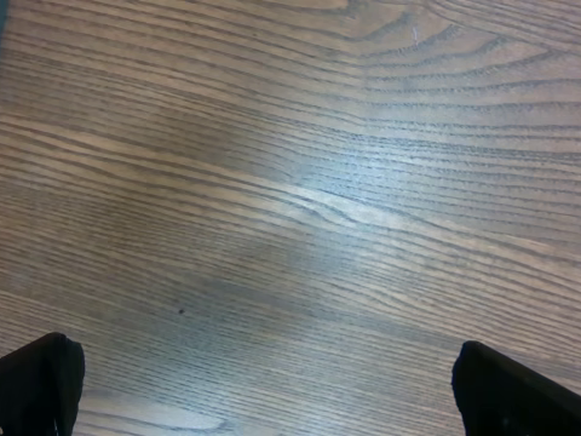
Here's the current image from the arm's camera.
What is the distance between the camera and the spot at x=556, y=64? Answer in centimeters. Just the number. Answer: 25.9
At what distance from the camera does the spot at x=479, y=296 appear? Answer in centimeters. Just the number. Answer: 26.6
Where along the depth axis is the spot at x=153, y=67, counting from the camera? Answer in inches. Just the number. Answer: 9.5
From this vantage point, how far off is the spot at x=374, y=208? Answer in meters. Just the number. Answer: 0.257
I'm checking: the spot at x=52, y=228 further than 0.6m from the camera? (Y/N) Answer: N
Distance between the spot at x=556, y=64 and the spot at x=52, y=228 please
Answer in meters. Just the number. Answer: 0.339
